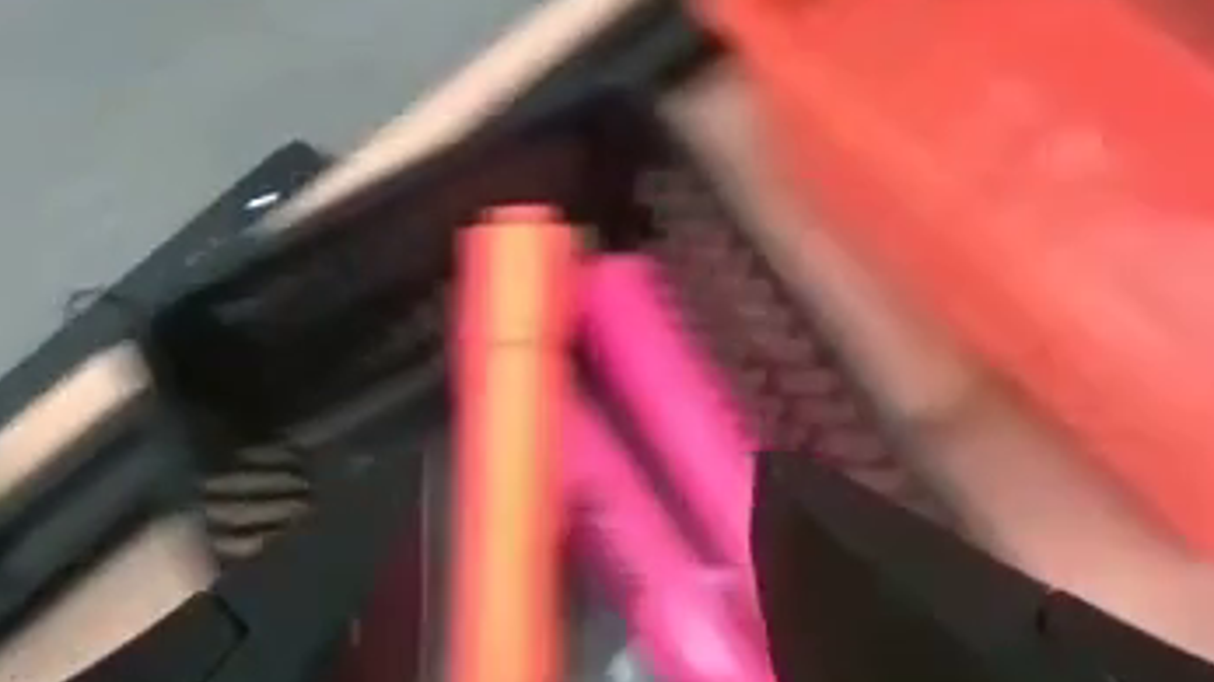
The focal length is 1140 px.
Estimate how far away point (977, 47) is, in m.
0.265
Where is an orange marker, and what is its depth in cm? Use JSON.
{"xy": [523, 246], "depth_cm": 21.8}
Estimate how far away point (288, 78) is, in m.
1.405
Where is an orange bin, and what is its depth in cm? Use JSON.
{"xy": [1173, 64], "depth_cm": 25.4}
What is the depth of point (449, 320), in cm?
24.1
